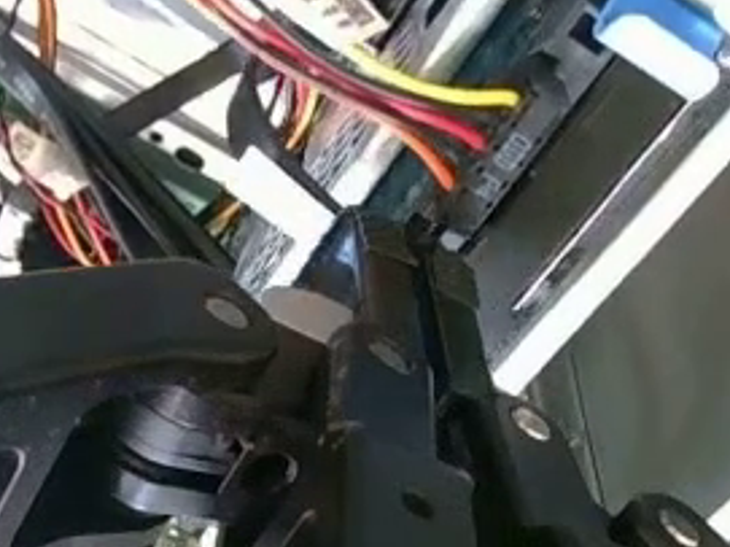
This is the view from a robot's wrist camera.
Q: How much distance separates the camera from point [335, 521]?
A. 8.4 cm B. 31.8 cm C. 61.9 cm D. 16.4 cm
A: A. 8.4 cm
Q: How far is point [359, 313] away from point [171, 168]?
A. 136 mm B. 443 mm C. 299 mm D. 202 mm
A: D. 202 mm
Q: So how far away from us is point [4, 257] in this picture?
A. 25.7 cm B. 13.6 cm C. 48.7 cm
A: A. 25.7 cm
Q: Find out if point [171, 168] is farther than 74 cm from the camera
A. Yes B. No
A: B. No
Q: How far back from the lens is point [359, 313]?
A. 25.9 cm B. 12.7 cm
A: B. 12.7 cm
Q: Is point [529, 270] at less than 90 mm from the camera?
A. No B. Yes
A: A. No
